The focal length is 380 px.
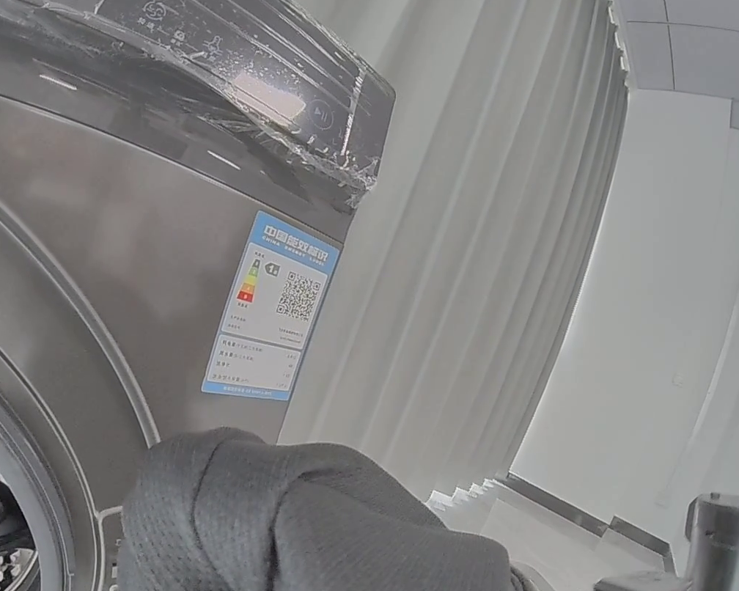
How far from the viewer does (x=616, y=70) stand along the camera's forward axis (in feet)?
6.165

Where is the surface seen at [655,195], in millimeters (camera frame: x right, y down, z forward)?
(1710, -688, 2013)

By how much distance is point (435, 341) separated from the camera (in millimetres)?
1173

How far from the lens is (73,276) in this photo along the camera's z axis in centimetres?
15.3

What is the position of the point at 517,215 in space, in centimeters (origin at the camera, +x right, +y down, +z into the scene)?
(53.2, -30.4, 135.1)

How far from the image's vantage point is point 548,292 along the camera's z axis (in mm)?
1754

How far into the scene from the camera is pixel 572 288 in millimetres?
2062

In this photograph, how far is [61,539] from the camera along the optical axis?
154 mm

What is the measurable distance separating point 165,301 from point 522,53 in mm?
1410

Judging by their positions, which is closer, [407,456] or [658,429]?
[407,456]

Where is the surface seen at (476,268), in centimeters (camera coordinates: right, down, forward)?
(34.8, -9.6, 123.6)

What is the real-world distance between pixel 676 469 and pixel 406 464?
1730 mm

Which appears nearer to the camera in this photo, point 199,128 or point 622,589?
point 622,589

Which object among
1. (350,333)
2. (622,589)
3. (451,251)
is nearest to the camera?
(622,589)

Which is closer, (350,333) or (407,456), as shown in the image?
(350,333)

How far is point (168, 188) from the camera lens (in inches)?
6.93

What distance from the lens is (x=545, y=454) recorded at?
81.36 inches

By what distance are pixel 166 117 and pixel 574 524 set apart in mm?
2548

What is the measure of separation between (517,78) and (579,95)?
60.7 centimetres

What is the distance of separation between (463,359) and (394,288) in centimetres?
48.8

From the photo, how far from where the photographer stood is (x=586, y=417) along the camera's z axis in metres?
1.995

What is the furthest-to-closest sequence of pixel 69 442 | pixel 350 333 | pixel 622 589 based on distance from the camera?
pixel 350 333 → pixel 69 442 → pixel 622 589

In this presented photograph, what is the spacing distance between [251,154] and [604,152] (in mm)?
2356
